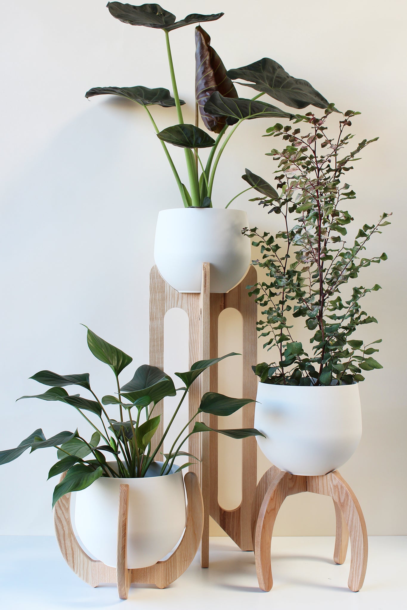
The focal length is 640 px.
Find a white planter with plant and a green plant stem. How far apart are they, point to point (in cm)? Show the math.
White planter with plant: pixel (313, 296), depth ≈ 129.0 cm
Green plant stem: pixel (181, 122), depth ≈ 137.1 cm
Gap in the image plane ≈ 45.9 cm
Depth gap = 137.1 - 129.0 = 8.1 cm
Straight-line distance = √(gap in the image plane² + depth gap²) = √(45.9² + 8.1²) = 46.6 cm
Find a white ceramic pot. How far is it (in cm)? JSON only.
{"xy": [142, 519], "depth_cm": 115.0}
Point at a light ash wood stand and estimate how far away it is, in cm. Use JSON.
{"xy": [208, 382], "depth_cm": 132.6}
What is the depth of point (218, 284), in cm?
135.4
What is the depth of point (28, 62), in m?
1.505
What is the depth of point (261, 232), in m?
1.540
